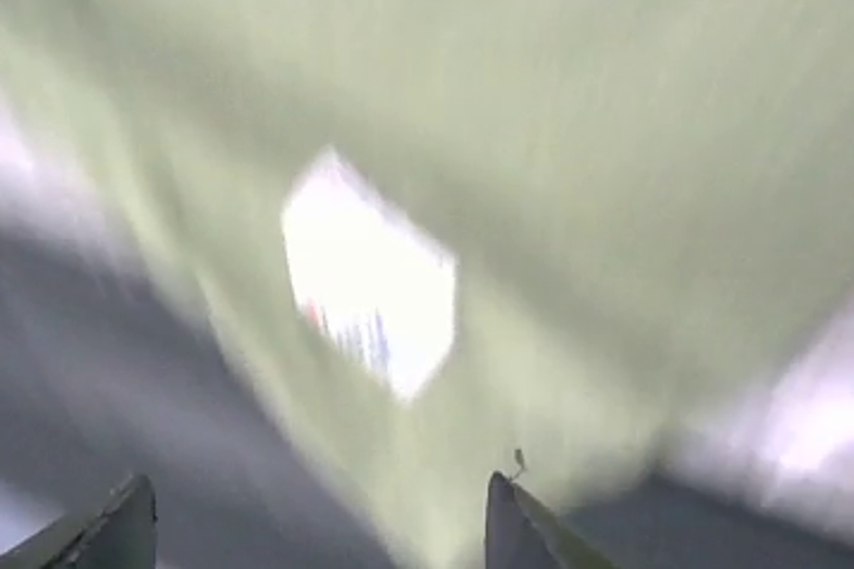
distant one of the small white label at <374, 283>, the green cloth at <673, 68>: the small white label
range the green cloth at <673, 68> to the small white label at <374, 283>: 9.0 cm
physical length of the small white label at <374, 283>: 5.8 cm
